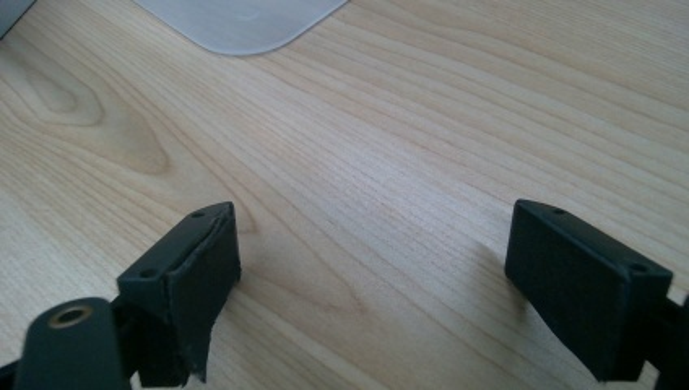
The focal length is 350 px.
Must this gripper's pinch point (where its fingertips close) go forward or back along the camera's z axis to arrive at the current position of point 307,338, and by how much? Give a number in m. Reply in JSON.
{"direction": "back", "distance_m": 0.020}

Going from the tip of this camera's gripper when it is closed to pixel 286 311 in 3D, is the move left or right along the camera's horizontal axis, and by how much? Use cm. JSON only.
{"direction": "left", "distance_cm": 2.4}

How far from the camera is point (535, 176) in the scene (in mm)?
116

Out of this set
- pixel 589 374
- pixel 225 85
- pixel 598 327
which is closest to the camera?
pixel 598 327

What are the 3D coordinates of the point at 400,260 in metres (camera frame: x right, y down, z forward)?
(0.016, 0.019, 0.103)

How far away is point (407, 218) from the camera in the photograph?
109 millimetres

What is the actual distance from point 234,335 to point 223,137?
0.067 meters

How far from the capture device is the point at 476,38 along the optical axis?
150 mm

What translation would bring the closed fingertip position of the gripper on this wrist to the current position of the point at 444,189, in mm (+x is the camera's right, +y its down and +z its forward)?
(24, -8, 2)

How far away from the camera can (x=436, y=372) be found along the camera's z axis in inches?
3.48

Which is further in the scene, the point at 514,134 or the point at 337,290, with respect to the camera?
the point at 514,134

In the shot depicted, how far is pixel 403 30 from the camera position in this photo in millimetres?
153

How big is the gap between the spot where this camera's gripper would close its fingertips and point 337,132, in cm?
3.3

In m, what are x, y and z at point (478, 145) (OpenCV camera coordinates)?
(0.047, -0.017, 0.122)

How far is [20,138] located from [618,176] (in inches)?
8.15

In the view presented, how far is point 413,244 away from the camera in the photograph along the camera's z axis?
0.105 m

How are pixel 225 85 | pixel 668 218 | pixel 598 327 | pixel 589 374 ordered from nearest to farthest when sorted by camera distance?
pixel 598 327 < pixel 589 374 < pixel 668 218 < pixel 225 85

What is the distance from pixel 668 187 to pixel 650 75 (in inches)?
2.12

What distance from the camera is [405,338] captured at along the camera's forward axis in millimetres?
92

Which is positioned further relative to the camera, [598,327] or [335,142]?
[335,142]

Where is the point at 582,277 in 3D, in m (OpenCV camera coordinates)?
(0.044, 0.015, 0.065)

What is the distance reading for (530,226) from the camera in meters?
0.078

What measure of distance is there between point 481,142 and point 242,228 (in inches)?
3.36

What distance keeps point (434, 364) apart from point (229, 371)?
0.170 feet

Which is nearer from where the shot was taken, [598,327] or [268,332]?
[598,327]

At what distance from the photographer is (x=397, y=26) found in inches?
6.07
